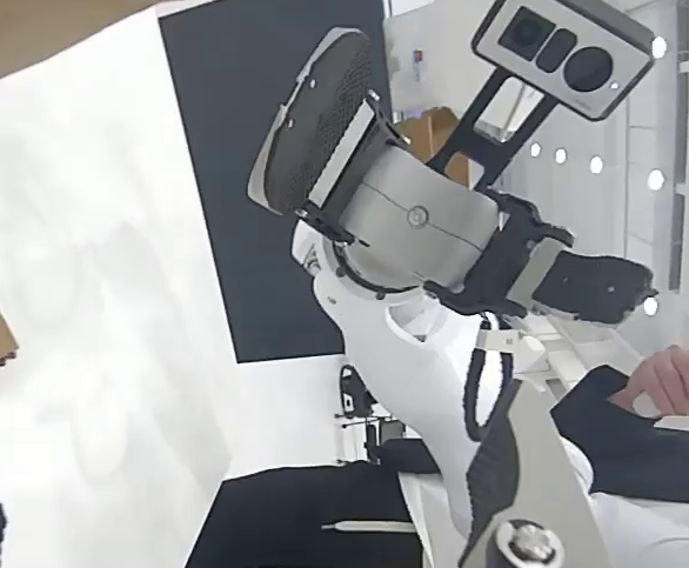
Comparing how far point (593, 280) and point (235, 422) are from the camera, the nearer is point (593, 280).
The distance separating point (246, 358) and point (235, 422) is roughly 67.8 centimeters.
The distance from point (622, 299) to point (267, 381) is 347.4 centimeters.
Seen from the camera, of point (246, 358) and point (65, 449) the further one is point (246, 358).
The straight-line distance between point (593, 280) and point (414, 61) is 109.3 centimeters.
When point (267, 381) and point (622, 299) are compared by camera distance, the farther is point (267, 381).
